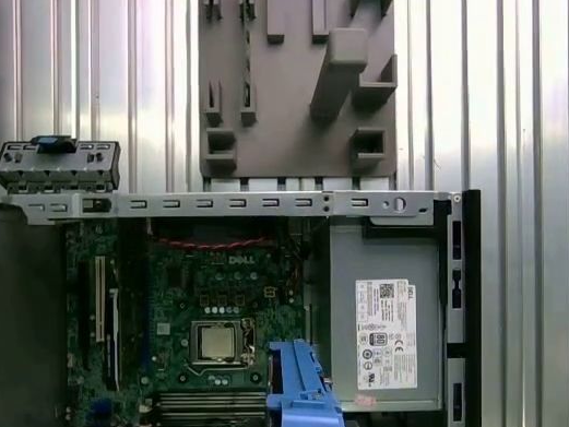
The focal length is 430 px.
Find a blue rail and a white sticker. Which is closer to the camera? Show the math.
Blue rail: pixel (304, 417), depth ≈ 12.9 cm
White sticker: pixel (386, 327), depth ≈ 30.5 cm
Comparison: 12.9 < 30.5
Answer: blue rail
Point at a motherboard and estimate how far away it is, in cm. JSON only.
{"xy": [212, 315], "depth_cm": 44.0}
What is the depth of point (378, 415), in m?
0.454
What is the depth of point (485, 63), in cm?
46.6
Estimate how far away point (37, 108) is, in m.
0.455
